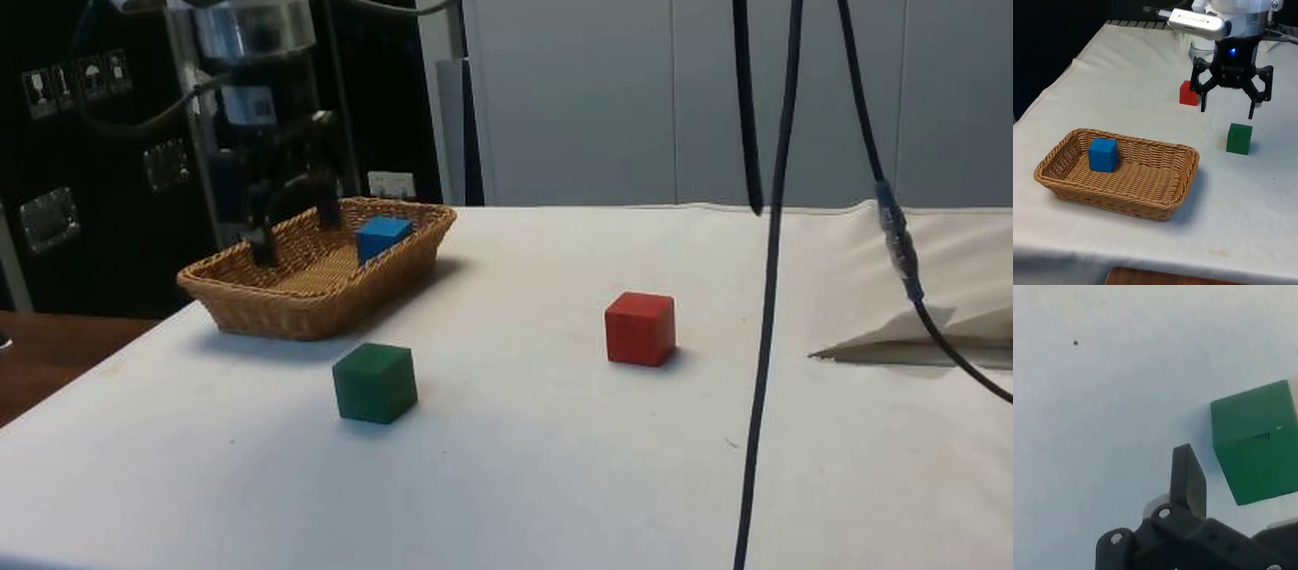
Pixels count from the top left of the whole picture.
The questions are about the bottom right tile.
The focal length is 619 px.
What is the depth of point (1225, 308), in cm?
35.3
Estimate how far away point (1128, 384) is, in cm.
38.4
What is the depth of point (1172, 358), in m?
0.373
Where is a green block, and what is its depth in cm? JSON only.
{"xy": [1261, 442], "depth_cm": 35.3}
